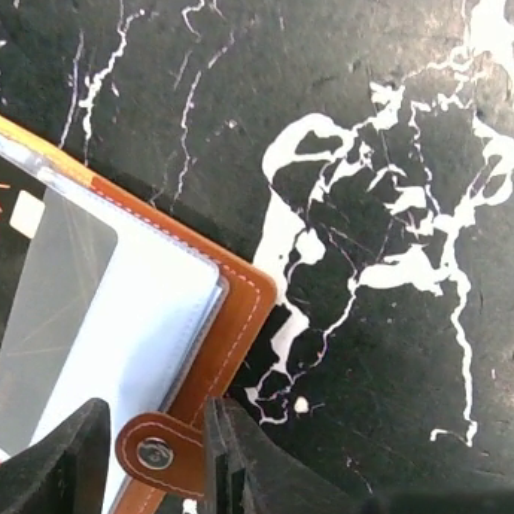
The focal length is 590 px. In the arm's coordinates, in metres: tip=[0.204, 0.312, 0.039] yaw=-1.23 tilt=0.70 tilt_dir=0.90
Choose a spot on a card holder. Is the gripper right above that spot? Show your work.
Card holder: at (167, 432)
Where the gripper would land: (170, 395)
Offset right in the picture ≈ 0.002 m
Offset up in the picture ≈ -0.008 m
Picture right, in the arm's axes = (cos(yaw), sin(yaw)) = (cos(-1.23), sin(-1.23)) = (0.334, -0.942)
Picture up, in the arm's axes = (-sin(yaw), cos(yaw)) = (0.942, 0.334)
Move = offset right × picture right + offset up × picture up = 0.002 × (0.334, -0.942) + (-0.008) × (0.942, 0.334) = (-0.007, -0.005) m
Goal = tip + move = (0.204, 0.312) + (-0.007, -0.005) = (0.197, 0.307) m
Distance to move = √((-0.007)² + (-0.005)²) = 0.009 m
Lined up (within 0.02 m)? 0.009 < 0.02, so yes
